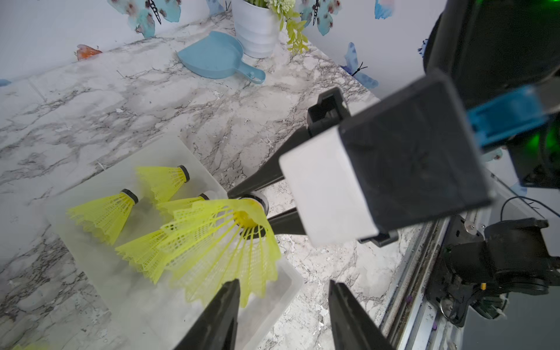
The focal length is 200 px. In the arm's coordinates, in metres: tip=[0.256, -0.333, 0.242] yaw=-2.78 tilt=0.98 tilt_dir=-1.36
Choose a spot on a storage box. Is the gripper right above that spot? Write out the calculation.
Storage box: at (127, 302)
Going straight down, the gripper lands at: (249, 290)
Error right in the picture ≈ -0.157 m
Error up in the picture ≈ -0.012 m
Picture right, in the arm's axes = (cos(yaw), sin(yaw)) = (cos(-2.78), sin(-2.78)) = (-0.935, -0.354)
Picture up, in the arm's axes = (-sin(yaw), cos(yaw)) = (0.354, -0.935)
Move = error right × picture right + error up × picture up = -0.157 × (-0.935, -0.354) + (-0.012) × (0.354, -0.935) = (0.143, 0.067) m
Target = tip + move = (0.256, -0.333) + (0.143, 0.067) = (0.399, -0.266) m
Distance to move = √(0.143² + 0.067²) = 0.158 m
Lined up (within 0.02 m)? 0.158 ≥ 0.02, so no
